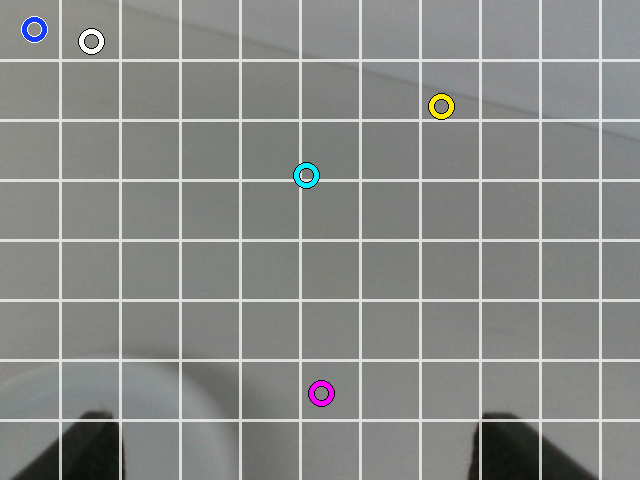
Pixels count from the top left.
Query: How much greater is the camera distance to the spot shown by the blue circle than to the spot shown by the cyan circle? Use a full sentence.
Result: Compared with the spot shown by the cyan circle, the spot shown by the blue circle is farther from the lens by 131 millimetres.
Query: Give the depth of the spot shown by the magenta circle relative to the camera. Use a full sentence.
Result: In camera coordinates, the spot shown by the magenta circle has a depth of 472 millimetres.
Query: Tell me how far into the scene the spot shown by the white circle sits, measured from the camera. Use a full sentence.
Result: The camera's distance to the spot shown by the white circle comes out to 698 millimetres.
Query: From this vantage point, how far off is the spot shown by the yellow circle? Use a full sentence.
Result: The range from the camera to the spot shown by the yellow circle is 624 millimetres.
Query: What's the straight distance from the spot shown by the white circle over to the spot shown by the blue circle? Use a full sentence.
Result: The actual distance between the spot shown by the white circle and the spot shown by the blue circle is close to 64 millimetres.
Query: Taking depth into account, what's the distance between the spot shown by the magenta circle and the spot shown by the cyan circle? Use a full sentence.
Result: A straight line from the spot shown by the magenta circle to the spot shown by the cyan circle would be 182 millimetres long.
